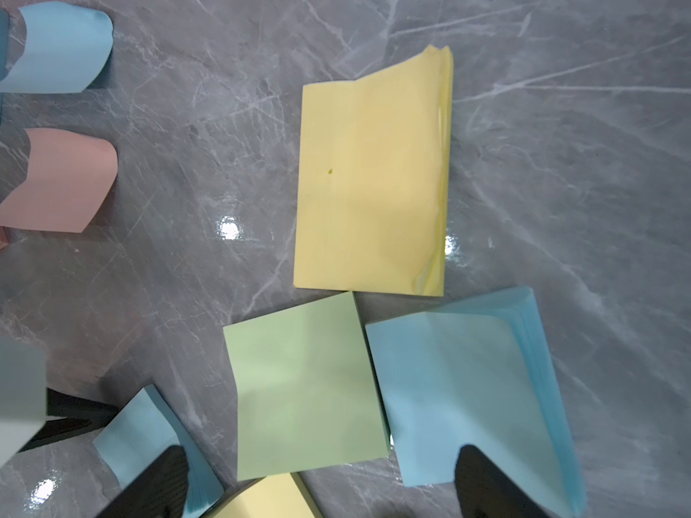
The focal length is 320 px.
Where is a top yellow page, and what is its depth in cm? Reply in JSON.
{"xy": [374, 128], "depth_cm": 15.8}
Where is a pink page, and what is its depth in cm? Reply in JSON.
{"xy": [72, 170], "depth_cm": 21.5}
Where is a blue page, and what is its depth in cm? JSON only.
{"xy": [59, 64], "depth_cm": 21.8}
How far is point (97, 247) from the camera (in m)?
0.22
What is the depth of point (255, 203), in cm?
18.9
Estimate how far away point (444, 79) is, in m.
0.14
